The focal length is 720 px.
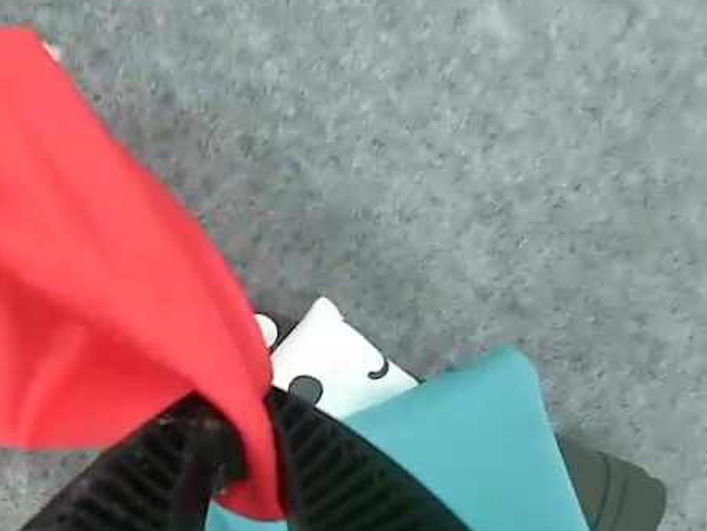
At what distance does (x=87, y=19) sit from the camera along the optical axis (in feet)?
0.61

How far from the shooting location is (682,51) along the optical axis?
0.809 ft

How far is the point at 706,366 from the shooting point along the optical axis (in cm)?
26.8

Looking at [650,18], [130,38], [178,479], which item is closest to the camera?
[178,479]

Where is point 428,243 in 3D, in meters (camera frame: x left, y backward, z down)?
(-0.023, -0.227, -0.007)

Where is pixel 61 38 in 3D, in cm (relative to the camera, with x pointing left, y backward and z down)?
(7.6, -18.6, -5.9)

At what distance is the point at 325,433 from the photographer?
120 millimetres

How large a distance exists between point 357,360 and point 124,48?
10.5cm

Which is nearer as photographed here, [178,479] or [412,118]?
[178,479]

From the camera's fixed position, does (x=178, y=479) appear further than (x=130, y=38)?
No

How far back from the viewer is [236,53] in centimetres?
20.1

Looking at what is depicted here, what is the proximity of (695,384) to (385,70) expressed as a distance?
0.16 m

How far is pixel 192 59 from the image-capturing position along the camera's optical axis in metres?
0.20

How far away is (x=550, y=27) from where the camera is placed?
0.755ft

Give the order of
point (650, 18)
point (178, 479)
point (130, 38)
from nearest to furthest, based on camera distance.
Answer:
point (178, 479) → point (130, 38) → point (650, 18)

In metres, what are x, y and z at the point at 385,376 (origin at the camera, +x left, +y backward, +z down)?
(-0.009, -0.204, 0.031)

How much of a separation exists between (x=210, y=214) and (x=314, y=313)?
0.137 ft

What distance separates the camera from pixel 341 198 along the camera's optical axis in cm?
21.6

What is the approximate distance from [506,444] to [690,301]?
10.3 centimetres

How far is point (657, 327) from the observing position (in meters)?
0.26

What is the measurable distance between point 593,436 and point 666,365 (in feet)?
0.12

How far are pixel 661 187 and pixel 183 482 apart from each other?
20.2 centimetres

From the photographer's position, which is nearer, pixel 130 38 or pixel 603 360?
pixel 130 38
